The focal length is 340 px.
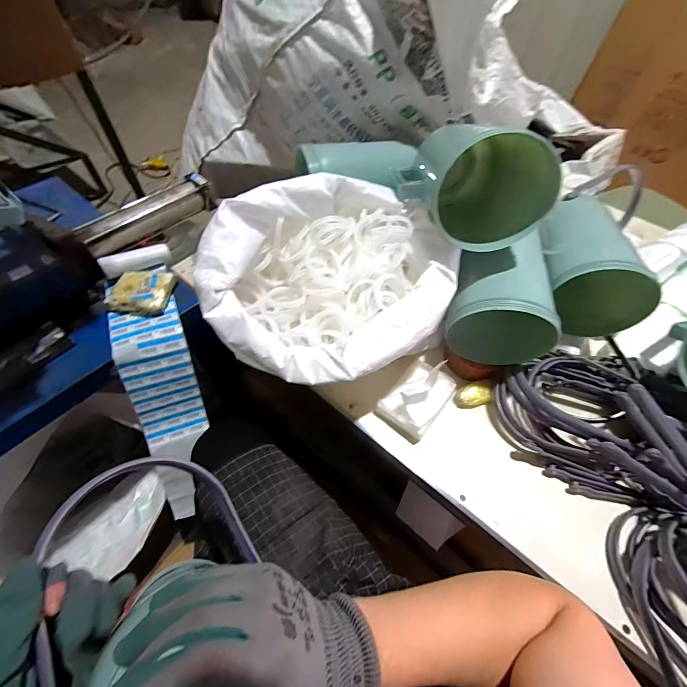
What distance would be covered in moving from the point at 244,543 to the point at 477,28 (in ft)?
2.914

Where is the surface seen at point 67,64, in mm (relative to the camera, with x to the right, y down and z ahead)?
(-427, -432, 522)

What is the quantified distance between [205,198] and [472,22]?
1.952 feet

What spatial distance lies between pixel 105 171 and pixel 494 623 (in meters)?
2.495

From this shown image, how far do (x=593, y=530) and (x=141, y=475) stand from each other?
3.163 feet

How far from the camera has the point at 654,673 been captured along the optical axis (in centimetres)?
42.1

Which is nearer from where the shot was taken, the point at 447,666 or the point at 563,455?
the point at 447,666

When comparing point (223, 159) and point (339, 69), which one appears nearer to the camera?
point (339, 69)

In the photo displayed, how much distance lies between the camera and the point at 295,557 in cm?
44.0

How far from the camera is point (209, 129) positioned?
0.973 metres

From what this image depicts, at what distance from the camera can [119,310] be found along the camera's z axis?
0.599m

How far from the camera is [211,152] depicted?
971 mm

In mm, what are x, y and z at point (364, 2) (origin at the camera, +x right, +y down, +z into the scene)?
(43, -706, 699)

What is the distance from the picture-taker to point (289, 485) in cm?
49.3

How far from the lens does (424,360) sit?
0.660 meters

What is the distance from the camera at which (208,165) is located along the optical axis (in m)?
0.999

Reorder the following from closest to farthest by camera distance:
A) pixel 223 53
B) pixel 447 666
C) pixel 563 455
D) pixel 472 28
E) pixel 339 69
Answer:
pixel 447 666, pixel 563 455, pixel 472 28, pixel 339 69, pixel 223 53

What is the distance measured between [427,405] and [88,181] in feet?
7.190

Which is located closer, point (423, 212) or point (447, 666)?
point (447, 666)

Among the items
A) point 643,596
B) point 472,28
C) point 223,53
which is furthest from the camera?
point 223,53

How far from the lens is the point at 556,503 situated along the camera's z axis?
579 millimetres

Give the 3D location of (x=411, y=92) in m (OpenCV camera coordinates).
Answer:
(0.146, -0.543, 0.728)

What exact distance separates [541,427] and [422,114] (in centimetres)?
70.5
